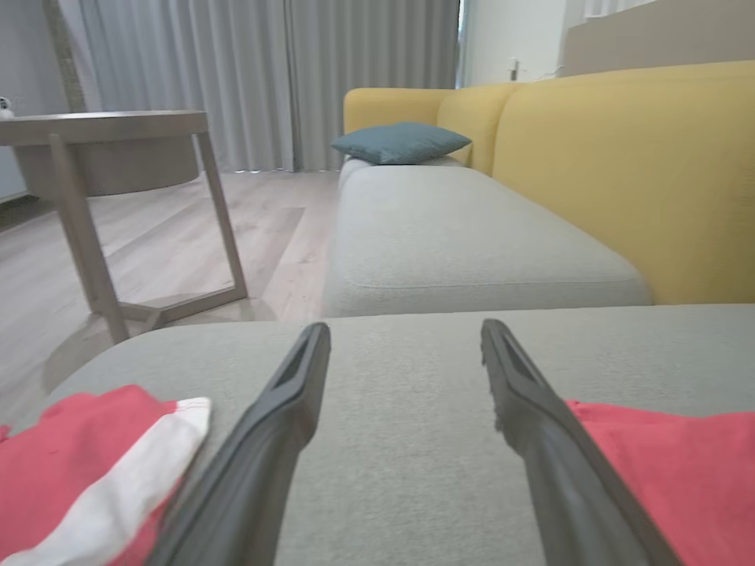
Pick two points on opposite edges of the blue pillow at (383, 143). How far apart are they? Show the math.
True size ≈ 64.3 cm
Edge pixels: (331, 145), (470, 142)
Size in pixels = √((470 − 331)² + (145 − 142)²) = 139 px
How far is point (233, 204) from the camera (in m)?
2.38
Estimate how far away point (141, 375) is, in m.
0.35
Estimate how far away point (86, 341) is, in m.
1.03
